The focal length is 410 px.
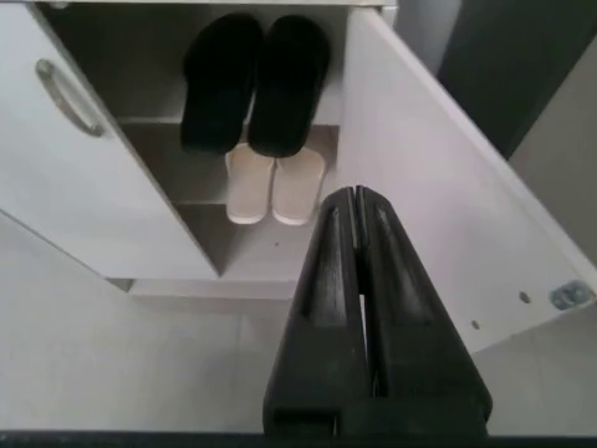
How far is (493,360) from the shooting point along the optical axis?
100.3 cm

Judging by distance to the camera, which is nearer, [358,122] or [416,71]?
[416,71]

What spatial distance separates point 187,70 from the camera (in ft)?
1.866

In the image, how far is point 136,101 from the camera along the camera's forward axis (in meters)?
0.582

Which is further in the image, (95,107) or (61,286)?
(61,286)

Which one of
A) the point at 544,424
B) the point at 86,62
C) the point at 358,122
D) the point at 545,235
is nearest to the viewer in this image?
the point at 545,235

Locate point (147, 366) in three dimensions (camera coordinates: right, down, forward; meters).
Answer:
(-0.381, 0.362, 1.062)

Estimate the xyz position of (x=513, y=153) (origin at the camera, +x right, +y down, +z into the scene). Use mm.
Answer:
(263, -86, 481)

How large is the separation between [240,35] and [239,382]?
80.5cm

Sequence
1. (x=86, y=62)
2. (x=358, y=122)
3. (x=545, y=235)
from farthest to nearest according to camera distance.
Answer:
1. (x=86, y=62)
2. (x=358, y=122)
3. (x=545, y=235)

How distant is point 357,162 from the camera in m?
0.479

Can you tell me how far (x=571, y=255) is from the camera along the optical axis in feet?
0.686

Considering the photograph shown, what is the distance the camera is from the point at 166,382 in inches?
41.11

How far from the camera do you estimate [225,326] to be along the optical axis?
108.3 cm

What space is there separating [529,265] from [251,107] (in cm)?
43.6

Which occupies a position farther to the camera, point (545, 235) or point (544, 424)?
point (544, 424)

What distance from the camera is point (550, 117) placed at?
42.2 centimetres

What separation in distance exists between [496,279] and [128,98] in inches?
20.84

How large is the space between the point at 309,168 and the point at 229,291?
464 mm

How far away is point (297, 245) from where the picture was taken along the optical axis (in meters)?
0.994

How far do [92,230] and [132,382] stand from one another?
0.496 meters

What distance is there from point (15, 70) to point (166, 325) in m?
0.802

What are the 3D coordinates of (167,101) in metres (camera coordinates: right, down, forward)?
(-0.180, -0.169, 0.576)
